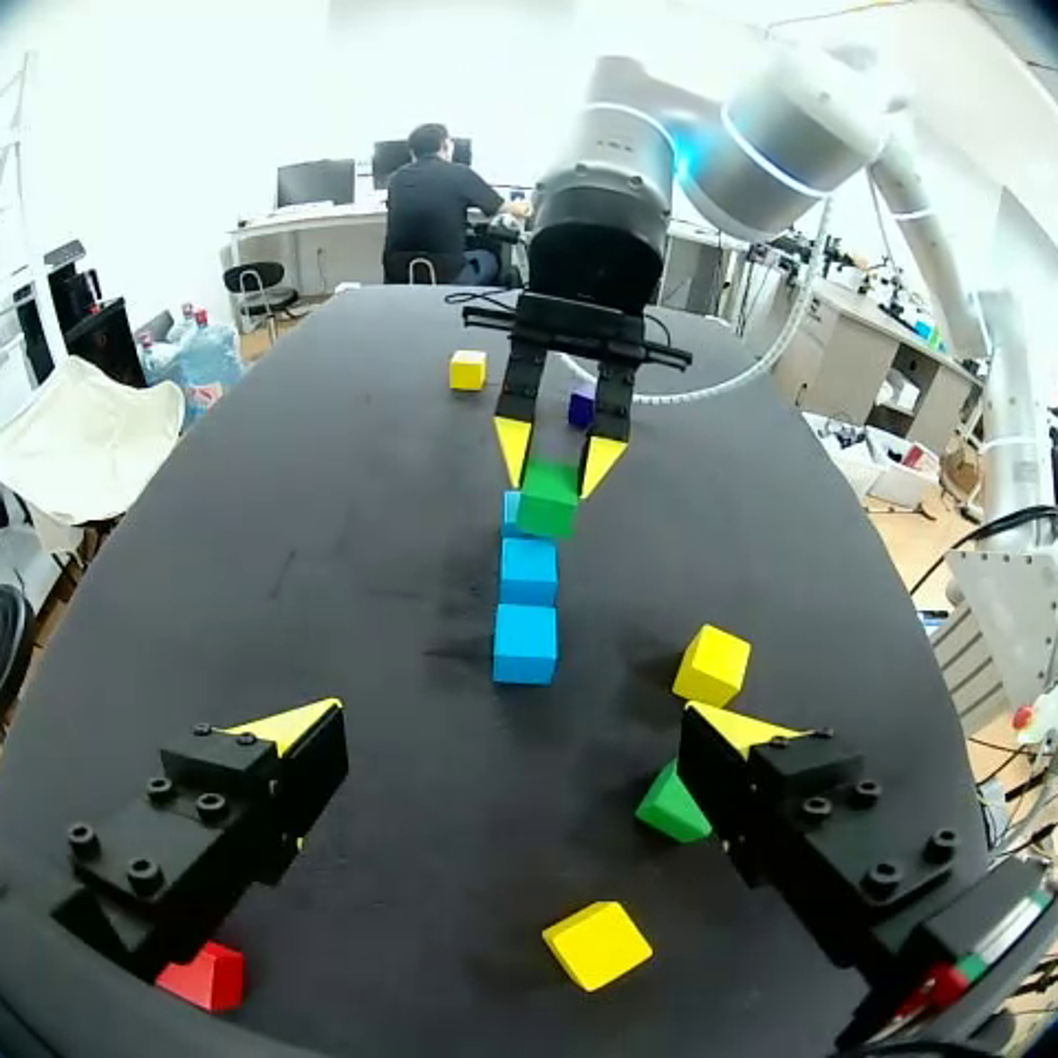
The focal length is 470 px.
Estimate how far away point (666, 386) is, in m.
0.490
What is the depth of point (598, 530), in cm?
32.1
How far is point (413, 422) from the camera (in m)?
0.400
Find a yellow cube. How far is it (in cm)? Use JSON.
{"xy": [717, 655], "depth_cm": 22.0}
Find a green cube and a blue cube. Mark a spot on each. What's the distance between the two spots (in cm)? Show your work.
Green cube: at (549, 483), depth: about 24.7 cm
Blue cube: at (525, 629), depth: about 22.6 cm
Gap in the image plane: about 7.5 cm
Depth gap = 24.7 - 22.6 = 2.1 cm
Straight-line distance = sqrt(gap in the image plane^2 + depth gap^2) = sqrt(7.5^2 + 2.1^2) = 7.8 cm
